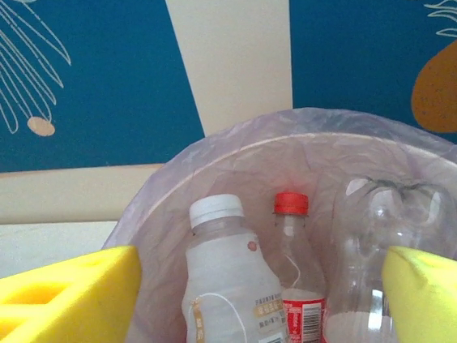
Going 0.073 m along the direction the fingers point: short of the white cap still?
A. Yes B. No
A
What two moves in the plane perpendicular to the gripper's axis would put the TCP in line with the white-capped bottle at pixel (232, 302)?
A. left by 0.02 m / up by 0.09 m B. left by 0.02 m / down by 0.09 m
B
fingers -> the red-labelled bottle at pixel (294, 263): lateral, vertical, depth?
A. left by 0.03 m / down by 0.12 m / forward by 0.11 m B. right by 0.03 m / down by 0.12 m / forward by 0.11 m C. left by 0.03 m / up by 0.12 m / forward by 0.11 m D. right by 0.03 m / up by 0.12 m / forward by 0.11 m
B
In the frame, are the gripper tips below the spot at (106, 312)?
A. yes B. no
B
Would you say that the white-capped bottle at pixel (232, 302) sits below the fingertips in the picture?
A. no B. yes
B
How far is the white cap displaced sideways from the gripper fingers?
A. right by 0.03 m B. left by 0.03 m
B
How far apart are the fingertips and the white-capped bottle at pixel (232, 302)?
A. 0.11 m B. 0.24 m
A
